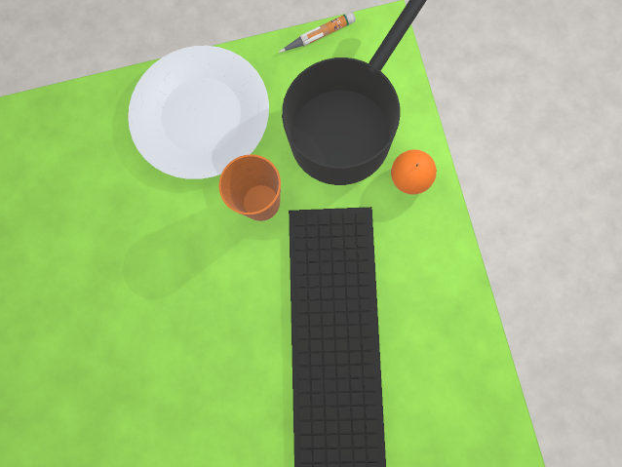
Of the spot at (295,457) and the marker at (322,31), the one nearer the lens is the spot at (295,457).
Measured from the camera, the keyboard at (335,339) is 0.716 meters away.
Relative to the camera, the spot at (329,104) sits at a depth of 0.794 meters.
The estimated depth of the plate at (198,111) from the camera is 0.804 meters.
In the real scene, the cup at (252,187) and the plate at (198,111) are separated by 0.162 meters, point to point.
